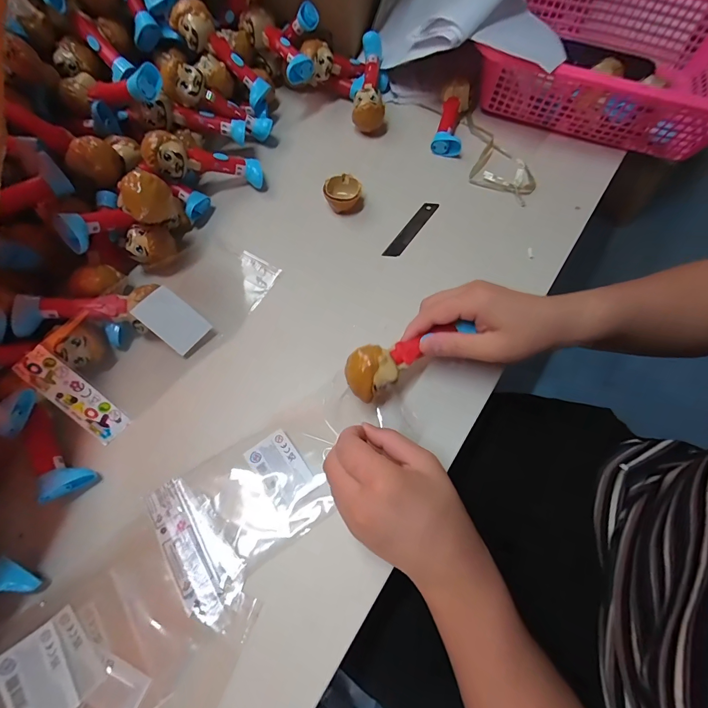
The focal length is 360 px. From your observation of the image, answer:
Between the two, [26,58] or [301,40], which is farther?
[301,40]

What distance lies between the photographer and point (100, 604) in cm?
27.5

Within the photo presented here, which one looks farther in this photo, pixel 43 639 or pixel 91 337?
pixel 91 337

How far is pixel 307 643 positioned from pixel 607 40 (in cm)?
84.5

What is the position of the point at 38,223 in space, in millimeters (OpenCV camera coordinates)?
(-310, -129, 352)

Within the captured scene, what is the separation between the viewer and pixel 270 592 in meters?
0.279

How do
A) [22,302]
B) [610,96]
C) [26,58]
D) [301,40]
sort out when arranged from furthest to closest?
[301,40] > [610,96] > [26,58] > [22,302]

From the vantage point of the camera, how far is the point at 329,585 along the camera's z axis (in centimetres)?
27.9

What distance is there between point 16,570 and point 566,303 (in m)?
0.470

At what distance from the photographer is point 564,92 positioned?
423mm

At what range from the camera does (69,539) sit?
296mm

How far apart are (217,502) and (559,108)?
58.7 cm

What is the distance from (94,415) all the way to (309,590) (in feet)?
0.783

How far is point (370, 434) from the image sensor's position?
0.943 ft

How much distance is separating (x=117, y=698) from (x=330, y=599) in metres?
0.157

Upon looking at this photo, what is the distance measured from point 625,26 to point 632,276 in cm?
180.0

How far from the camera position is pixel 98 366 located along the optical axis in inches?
13.28

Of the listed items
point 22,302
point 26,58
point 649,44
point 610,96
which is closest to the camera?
point 22,302

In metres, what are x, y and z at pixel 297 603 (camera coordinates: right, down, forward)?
(-0.043, 0.191, 0.277)

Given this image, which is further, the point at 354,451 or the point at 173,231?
the point at 173,231

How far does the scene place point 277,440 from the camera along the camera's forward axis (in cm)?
31.8

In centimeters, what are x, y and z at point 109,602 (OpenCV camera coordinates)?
(-18.5, 18.8, 27.5)

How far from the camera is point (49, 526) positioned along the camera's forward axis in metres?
0.299
